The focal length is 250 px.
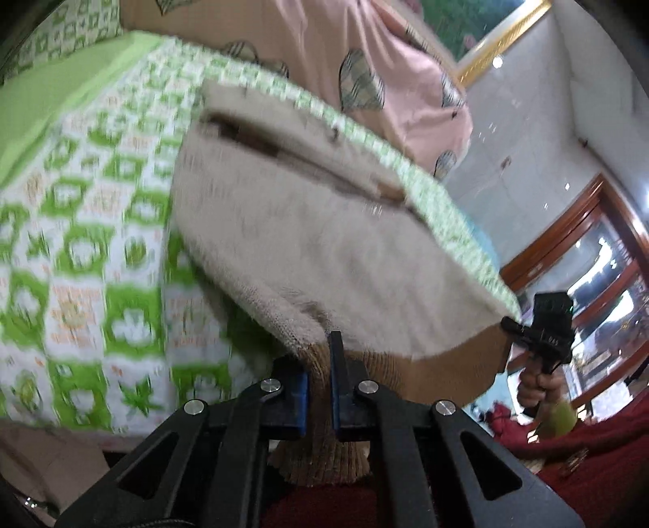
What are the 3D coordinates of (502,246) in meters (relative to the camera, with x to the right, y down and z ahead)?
(1.647, -0.249, 1.823)

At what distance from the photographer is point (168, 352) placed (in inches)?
5.20

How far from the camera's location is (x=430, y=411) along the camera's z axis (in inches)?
2.64

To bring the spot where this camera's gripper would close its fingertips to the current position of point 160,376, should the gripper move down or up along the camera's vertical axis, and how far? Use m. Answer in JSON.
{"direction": "down", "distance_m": 0.027}

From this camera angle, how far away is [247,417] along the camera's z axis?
0.06 metres

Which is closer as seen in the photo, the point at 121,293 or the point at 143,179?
the point at 121,293

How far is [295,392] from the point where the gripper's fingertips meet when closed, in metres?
0.05

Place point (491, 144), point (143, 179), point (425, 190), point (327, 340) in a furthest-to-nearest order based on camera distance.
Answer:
point (491, 144), point (425, 190), point (143, 179), point (327, 340)

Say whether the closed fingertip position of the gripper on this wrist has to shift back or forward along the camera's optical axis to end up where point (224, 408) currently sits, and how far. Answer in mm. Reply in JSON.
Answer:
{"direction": "back", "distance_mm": 61}

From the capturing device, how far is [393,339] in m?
0.26

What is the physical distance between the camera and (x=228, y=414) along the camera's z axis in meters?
0.07

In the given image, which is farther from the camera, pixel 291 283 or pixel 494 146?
pixel 494 146

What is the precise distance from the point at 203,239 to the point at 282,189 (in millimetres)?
145

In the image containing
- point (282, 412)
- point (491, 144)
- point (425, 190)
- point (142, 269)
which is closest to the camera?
point (282, 412)

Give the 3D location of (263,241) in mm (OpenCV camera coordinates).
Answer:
(-52, -30, 228)

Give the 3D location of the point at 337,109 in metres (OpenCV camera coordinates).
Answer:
(0.056, -0.510, 0.660)

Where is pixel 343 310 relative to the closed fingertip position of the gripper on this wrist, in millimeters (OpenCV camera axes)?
(23, 0, 106)

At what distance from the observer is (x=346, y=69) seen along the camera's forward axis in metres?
0.54

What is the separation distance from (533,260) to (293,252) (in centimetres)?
237.6

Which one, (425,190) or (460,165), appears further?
(460,165)

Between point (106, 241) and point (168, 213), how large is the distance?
62 millimetres

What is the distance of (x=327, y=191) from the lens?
1.203 feet

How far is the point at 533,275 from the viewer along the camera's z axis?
169.1 cm

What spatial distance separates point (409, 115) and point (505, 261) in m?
1.86

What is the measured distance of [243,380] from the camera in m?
0.15

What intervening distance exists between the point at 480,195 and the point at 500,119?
654 millimetres

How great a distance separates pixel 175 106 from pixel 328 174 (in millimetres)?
270
